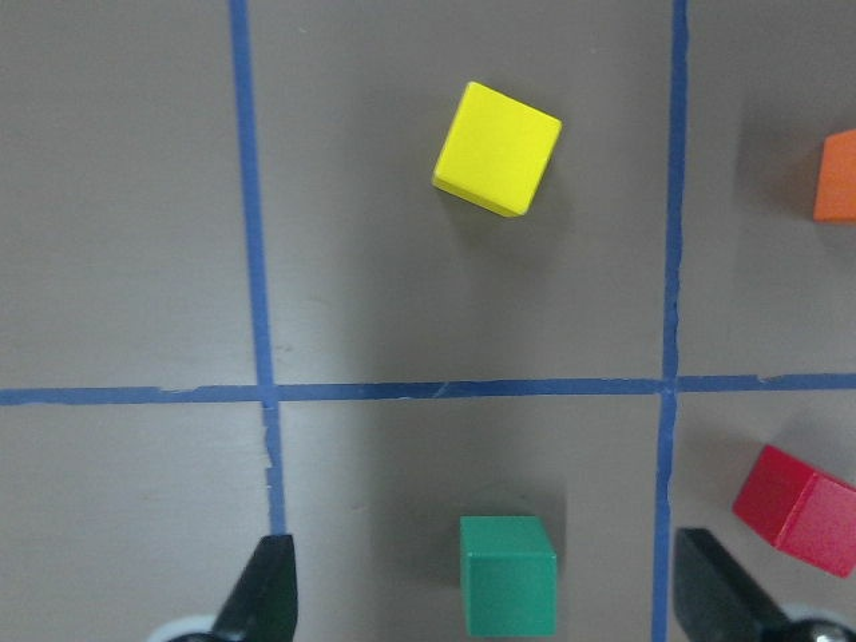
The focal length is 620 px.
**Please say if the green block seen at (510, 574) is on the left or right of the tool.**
right

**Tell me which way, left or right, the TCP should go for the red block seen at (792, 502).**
right

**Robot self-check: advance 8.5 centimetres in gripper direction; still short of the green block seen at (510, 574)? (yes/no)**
yes

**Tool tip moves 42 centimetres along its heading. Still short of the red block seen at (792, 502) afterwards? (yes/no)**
no

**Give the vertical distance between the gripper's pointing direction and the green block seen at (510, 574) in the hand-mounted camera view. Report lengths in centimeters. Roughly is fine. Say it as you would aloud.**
down: ten centimetres

